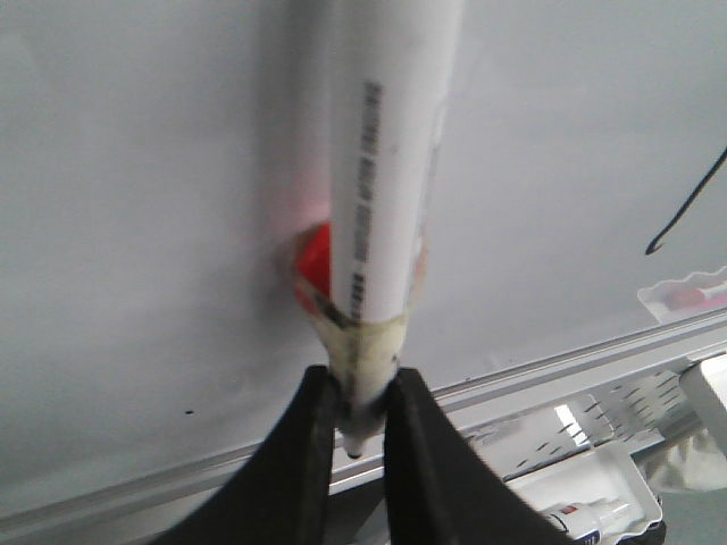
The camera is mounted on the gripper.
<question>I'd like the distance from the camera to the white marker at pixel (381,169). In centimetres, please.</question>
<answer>7.4 cm</answer>
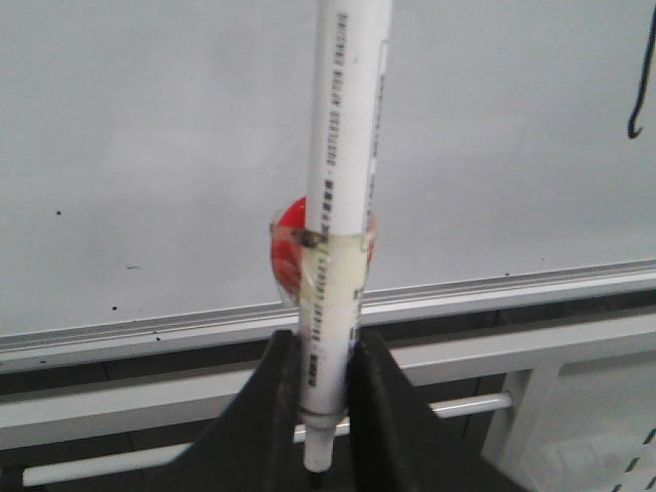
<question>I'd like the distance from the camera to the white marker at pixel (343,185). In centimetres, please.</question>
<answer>10.1 cm</answer>
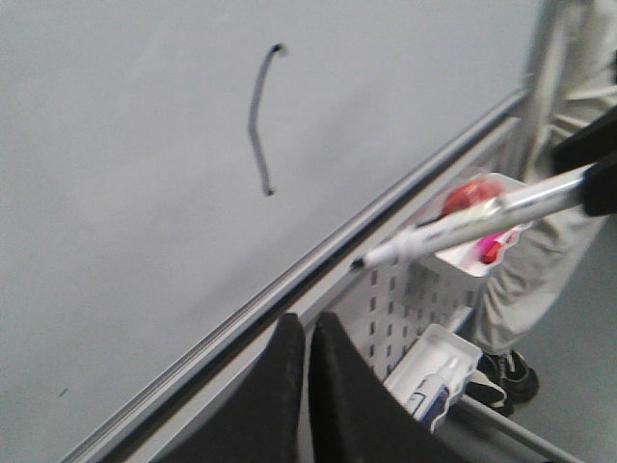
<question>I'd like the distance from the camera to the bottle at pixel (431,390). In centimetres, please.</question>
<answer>61.6 cm</answer>
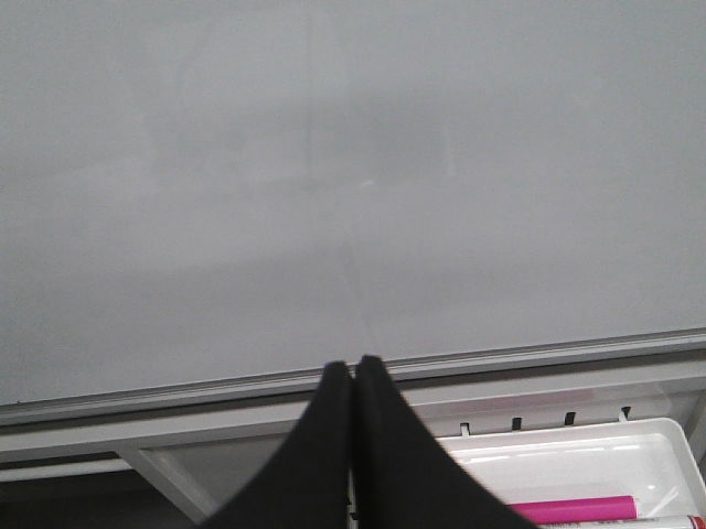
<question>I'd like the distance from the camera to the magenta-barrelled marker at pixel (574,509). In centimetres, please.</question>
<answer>39.0 cm</answer>
